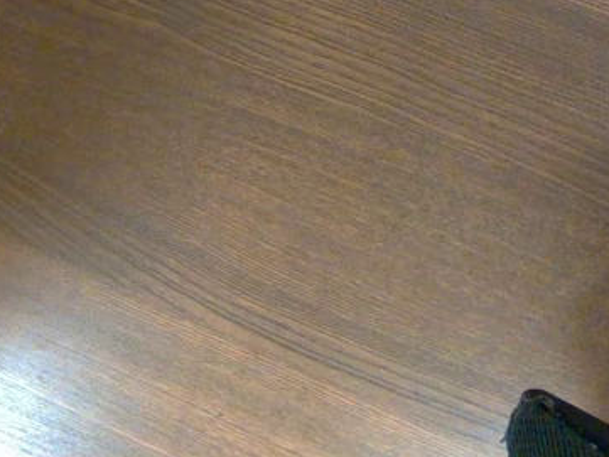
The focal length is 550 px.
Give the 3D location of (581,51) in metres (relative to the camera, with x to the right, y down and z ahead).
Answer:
(0.167, -0.108, 0.348)

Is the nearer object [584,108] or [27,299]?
[584,108]

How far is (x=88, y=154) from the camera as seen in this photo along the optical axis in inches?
14.49

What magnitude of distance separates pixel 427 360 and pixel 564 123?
0.560 feet

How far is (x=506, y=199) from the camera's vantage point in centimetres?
35.7

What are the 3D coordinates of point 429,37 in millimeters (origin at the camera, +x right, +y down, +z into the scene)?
(77, -120, 352)

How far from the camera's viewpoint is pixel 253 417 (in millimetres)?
376

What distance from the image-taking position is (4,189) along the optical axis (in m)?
0.37

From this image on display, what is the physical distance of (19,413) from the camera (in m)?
0.39

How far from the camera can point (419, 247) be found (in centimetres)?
36.2

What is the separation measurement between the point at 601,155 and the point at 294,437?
0.875ft

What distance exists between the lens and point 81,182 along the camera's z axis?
0.37 metres

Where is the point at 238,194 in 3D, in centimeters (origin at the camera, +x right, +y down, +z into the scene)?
(-4.5, -2.3, 36.5)

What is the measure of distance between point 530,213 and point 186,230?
222 mm

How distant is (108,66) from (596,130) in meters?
0.32

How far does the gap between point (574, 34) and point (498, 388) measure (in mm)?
226

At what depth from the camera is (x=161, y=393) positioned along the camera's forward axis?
1.243 feet

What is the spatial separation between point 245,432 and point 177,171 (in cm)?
18.6

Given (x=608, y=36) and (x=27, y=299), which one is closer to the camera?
(x=608, y=36)

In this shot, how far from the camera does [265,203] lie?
1.196 feet
